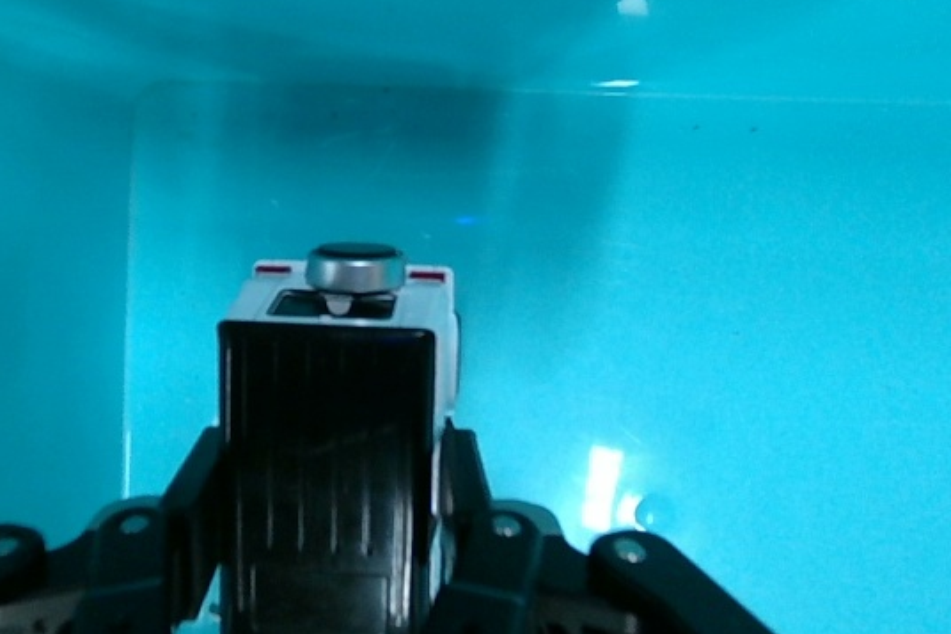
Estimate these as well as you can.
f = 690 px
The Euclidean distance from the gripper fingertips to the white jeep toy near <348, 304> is 50 mm.
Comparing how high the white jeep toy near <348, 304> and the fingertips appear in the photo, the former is higher.
